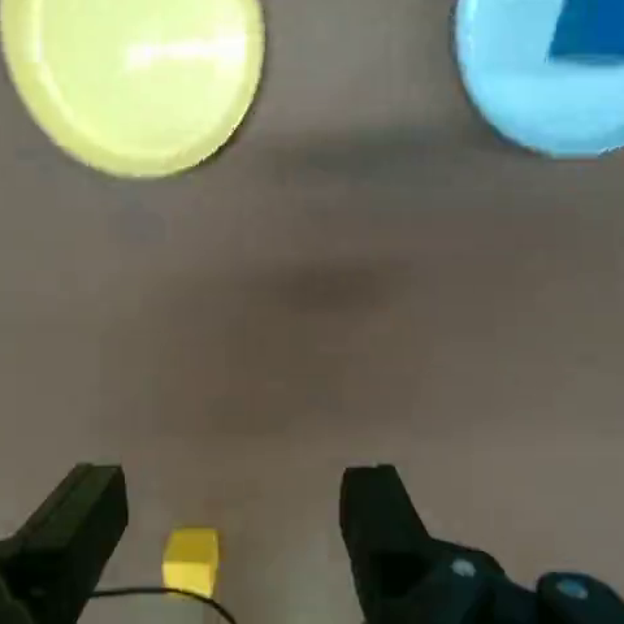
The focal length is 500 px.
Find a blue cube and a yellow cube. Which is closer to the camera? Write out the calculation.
Blue cube: pixel (598, 31), depth ≈ 30.6 cm
Yellow cube: pixel (191, 555), depth ≈ 52.1 cm
Comparison: 30.6 < 52.1
Answer: blue cube
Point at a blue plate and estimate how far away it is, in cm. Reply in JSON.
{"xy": [584, 107], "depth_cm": 35.3}
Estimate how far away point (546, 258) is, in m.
0.404
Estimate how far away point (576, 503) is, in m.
0.503
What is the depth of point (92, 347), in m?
0.473
